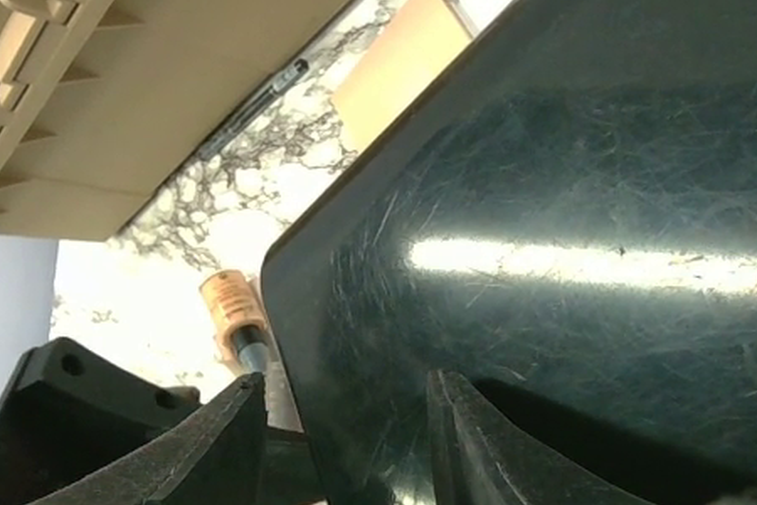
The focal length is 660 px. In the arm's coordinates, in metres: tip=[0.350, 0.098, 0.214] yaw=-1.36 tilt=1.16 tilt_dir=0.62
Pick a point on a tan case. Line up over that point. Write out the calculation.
Tan case: pixel (96, 27)
Spot straight below the gripper: (403, 387)
Error right in the image ~ -0.265 m
Error up in the image ~ 0.217 m
Image right, in the arm's axes = (cos(yaw), sin(yaw)) = (cos(-1.36), sin(-1.36)) = (0.209, -0.978)
Image up, in the arm's axes = (-sin(yaw), cos(yaw)) = (0.978, 0.209)
Move = error right * image right + error up * image up = -0.265 * (0.209, -0.978) + 0.217 * (0.978, 0.209) = (0.157, 0.305) m
Target = tip + move = (0.350, 0.098) + (0.157, 0.305) = (0.507, 0.403) m
Distance to move = sqrt(0.157**2 + 0.305**2) = 0.343 m
Lined up before the move (within 0.02 m)? 0.343 >= 0.02, so no
